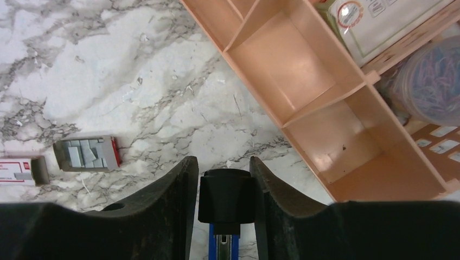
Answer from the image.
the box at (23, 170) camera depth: 0.29 metres
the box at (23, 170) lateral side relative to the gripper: left
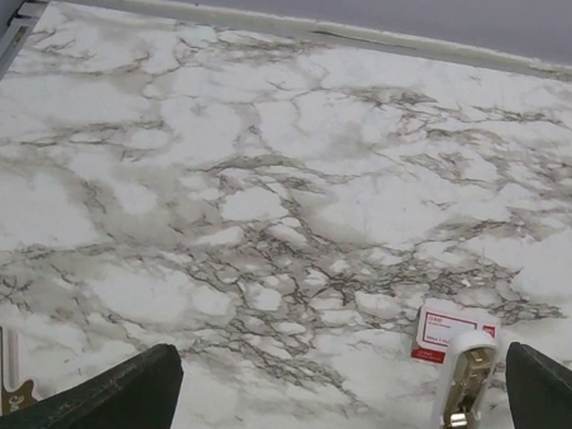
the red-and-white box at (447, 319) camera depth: 0.44 metres
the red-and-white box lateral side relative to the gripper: right
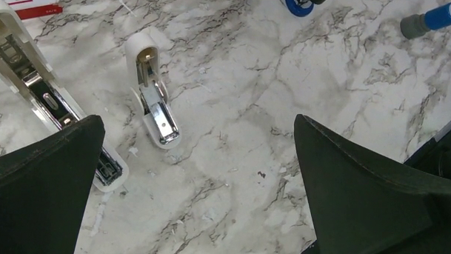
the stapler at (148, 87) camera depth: 0.27 metres
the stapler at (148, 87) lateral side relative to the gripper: left
